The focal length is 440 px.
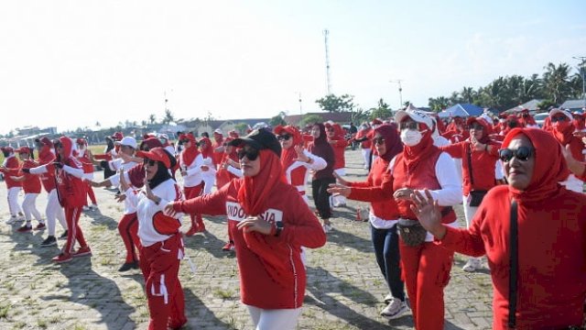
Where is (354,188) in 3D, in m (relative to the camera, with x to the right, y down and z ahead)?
(0.61, 0.23, 4.39)

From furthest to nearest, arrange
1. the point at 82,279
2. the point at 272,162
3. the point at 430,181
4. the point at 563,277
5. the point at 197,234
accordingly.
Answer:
1. the point at 197,234
2. the point at 82,279
3. the point at 430,181
4. the point at 272,162
5. the point at 563,277

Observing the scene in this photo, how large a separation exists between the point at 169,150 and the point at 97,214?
850cm

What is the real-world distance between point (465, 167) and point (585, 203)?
4.06 m

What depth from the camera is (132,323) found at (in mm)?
5230

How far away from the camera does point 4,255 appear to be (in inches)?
340

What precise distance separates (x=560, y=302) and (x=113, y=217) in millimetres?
11483

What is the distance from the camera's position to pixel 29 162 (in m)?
10.4

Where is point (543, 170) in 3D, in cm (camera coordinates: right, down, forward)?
(127, 3, 226)

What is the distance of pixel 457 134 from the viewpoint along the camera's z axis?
1324 cm

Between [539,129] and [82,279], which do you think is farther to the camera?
[82,279]

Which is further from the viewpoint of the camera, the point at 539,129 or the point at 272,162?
the point at 272,162

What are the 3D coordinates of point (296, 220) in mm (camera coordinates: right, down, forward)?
(22, 387, 3102)

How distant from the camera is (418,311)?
376 centimetres

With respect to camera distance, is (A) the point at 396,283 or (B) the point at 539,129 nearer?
(B) the point at 539,129

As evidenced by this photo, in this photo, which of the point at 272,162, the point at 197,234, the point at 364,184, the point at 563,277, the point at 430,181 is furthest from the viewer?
the point at 197,234

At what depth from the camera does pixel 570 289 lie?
7.45 feet

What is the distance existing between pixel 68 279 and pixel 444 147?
6.09 m

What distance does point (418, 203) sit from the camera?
2684mm

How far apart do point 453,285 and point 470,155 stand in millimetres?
1788

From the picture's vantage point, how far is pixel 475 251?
107 inches

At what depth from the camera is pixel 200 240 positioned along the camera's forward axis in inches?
358

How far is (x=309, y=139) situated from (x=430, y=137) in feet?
36.5
